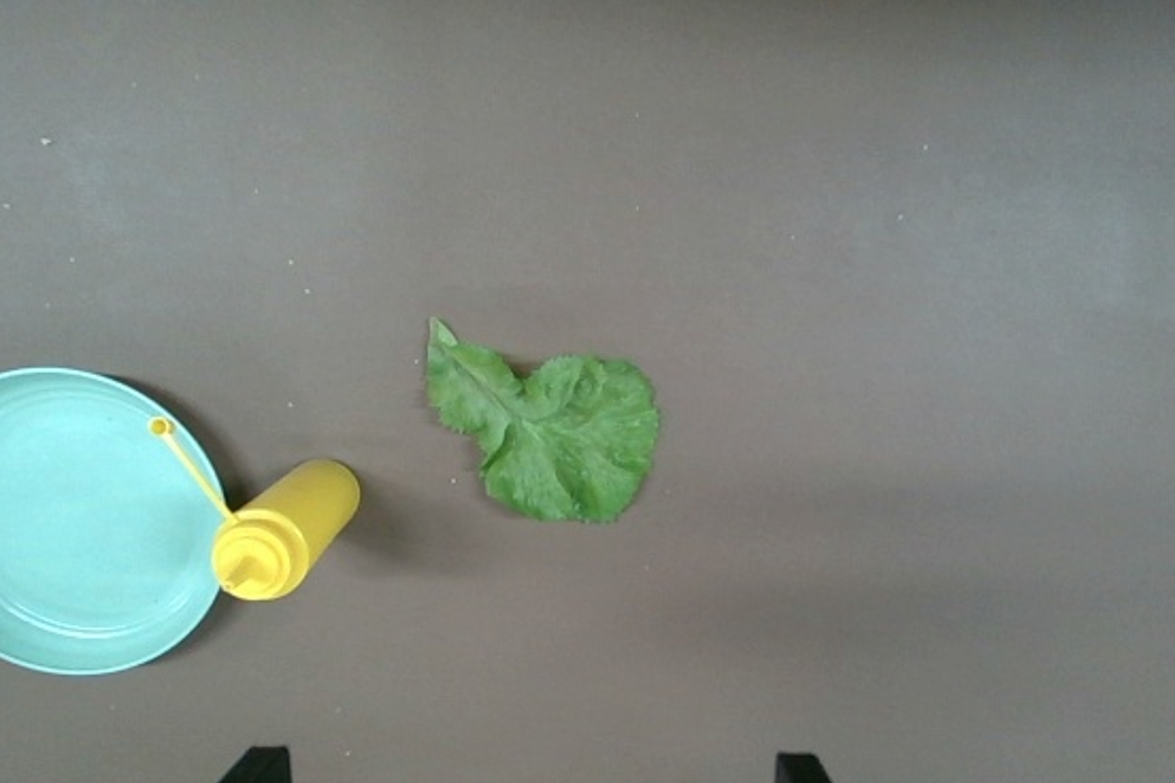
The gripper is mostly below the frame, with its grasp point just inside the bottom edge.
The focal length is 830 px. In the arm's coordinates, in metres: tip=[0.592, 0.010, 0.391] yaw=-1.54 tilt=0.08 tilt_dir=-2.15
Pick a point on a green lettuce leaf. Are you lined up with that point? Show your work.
Green lettuce leaf: pixel (548, 435)
Where the gripper would land: (534, 470)
Offset right in the picture ≈ 0.009 m
Offset up in the picture ≈ 0.023 m
Picture right, in the arm's axes = (cos(yaw), sin(yaw)) = (cos(-1.54), sin(-1.54)) = (0.031, -1.000)
Picture up, in the arm's axes = (-sin(yaw), cos(yaw)) = (1.000, 0.031)
Move = offset right × picture right + offset up × picture up = 0.009 × (0.031, -1.000) + 0.023 × (1.000, 0.031) = (0.023, -0.008) m
Goal = tip + move = (0.592, 0.010) + (0.023, -0.008) = (0.615, 0.002) m
Length of the move = √(0.023² + (-0.008)²) = 0.024 m
Lined up (within 0.02 m)? 0.024 ≥ 0.02, so no
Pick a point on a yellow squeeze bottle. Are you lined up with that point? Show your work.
Yellow squeeze bottle: pixel (290, 526)
Where the gripper would land: (534, 470)
Offset right in the picture ≈ -0.121 m
Offset up in the picture ≈ -0.005 m
Picture right, in the arm's axes = (cos(yaw), sin(yaw)) = (cos(-1.54), sin(-1.54)) = (0.031, -1.000)
Picture up, in the arm's axes = (-sin(yaw), cos(yaw)) = (1.000, 0.031)
Move = offset right × picture right + offset up × picture up = -0.121 × (0.031, -1.000) + (-0.005) × (1.000, 0.031) = (-0.009, 0.121) m
Goal = tip + move = (0.592, 0.010) + (-0.009, 0.121) = (0.583, 0.131) m
Length of the move = √((-0.009)² + 0.121²) = 0.121 m
Lined up (within 0.02 m)? 0.121 ≥ 0.02, so no
